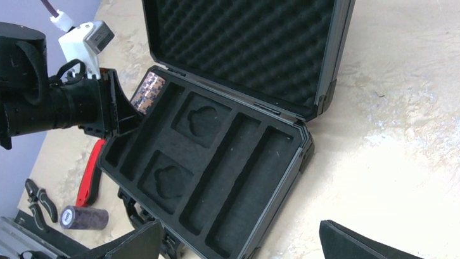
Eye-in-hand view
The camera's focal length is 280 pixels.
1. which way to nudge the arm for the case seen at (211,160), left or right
Left.
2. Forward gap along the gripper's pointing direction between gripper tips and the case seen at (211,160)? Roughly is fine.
0.20 m.
